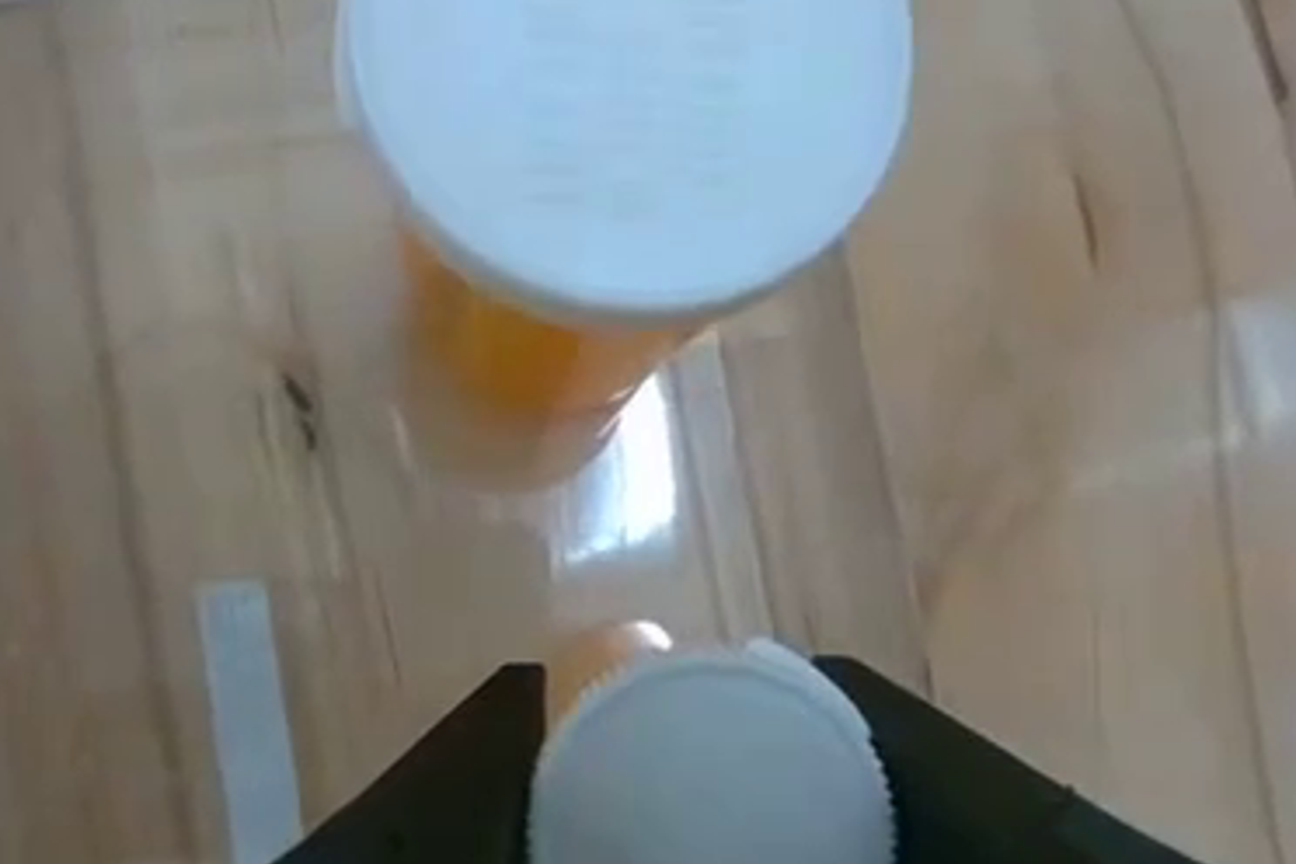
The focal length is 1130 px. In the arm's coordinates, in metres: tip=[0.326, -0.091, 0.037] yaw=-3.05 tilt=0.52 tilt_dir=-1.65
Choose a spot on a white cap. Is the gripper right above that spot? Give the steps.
White cap: pixel (708, 827)
Where the gripper would land: (638, 703)
Gap right in the picture ≈ 0.000 m
Gap up in the picture ≈ -0.009 m
Picture right, in the arm's axes = (cos(yaw), sin(yaw)) = (cos(-3.05), sin(-3.05)) = (-0.996, -0.091)
Picture up, in the arm's axes = (-sin(yaw), cos(yaw)) = (0.091, -0.996)
Move = gap right · picture right + gap up · picture up = 0.000 · (-0.996, -0.091) + (-0.009) · (0.091, -0.996) = (-0.001, 0.009) m
Target = tip + move = (0.326, -0.091) + (-0.001, 0.009) = (0.325, -0.082) m
Distance to move = √((-0.001)² + 0.009²) = 0.009 m
Lined up (within 0.02 m)? 0.009 < 0.02, so yes
